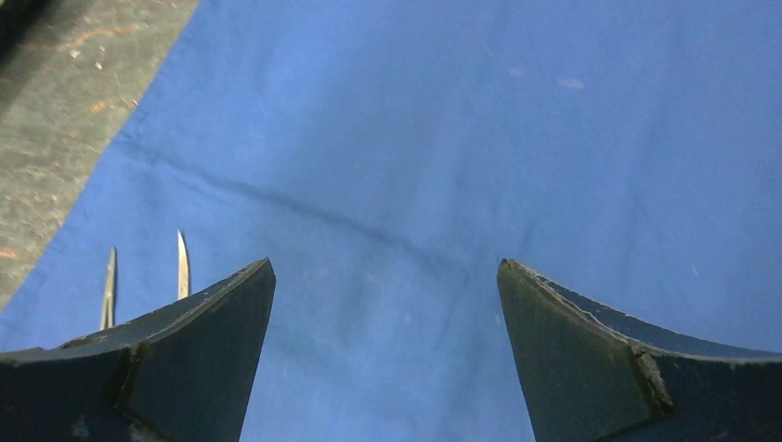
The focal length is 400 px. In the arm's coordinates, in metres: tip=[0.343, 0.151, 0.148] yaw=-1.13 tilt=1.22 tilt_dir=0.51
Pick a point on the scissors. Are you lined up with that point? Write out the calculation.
Scissors: at (107, 299)
Going straight down, the gripper lands at: (425, 308)
Offset right in the image: about -0.272 m
Offset up in the image: about 0.014 m
Image right, in the arm's axes = (cos(yaw), sin(yaw)) = (cos(-1.13), sin(-1.13)) = (0.427, -0.904)
Image up, in the arm's axes = (-sin(yaw), cos(yaw)) = (0.904, 0.427)
Move = offset right * image right + offset up * image up = -0.272 * (0.427, -0.904) + 0.014 * (0.904, 0.427) = (-0.103, 0.252) m
Goal = tip + move = (0.343, 0.151) + (-0.103, 0.252) = (0.240, 0.403) m
Length of the move = sqrt((-0.103)^2 + 0.252^2) = 0.272 m
Lined up (within 0.02 m)? 0.272 >= 0.02, so no
